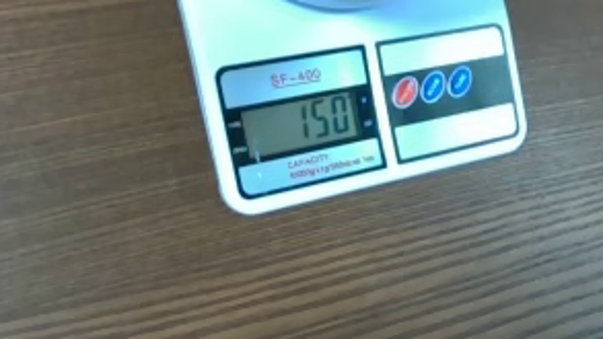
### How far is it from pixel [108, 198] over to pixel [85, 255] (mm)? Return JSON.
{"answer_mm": 25}

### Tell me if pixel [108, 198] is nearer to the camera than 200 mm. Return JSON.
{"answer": false}

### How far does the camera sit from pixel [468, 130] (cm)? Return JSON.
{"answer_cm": 31.0}

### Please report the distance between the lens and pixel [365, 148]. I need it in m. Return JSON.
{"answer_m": 0.294}

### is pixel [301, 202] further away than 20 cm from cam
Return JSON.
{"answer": true}

